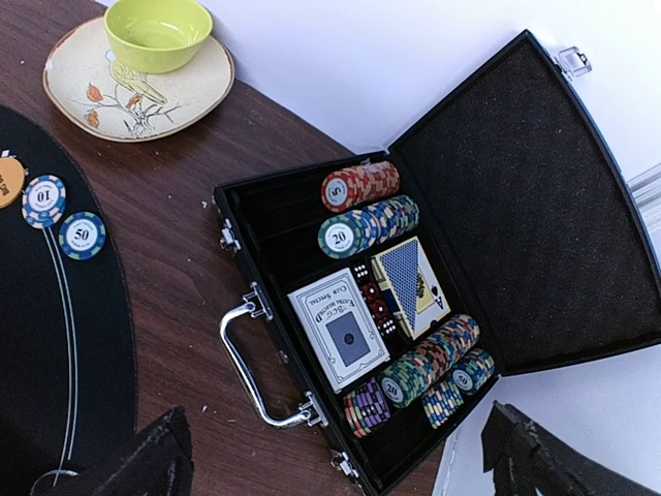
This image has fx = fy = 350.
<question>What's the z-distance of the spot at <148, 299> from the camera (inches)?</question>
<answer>about 10 inches</answer>
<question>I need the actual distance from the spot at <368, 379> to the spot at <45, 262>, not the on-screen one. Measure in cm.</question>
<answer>about 28 centimeters</answer>
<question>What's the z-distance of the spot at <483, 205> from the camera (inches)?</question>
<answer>about 13 inches</answer>
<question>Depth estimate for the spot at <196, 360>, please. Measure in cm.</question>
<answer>about 25 centimeters</answer>
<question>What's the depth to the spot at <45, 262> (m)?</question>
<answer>about 0.21 meters</answer>
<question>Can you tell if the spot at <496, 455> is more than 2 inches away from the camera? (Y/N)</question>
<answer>Y</answer>
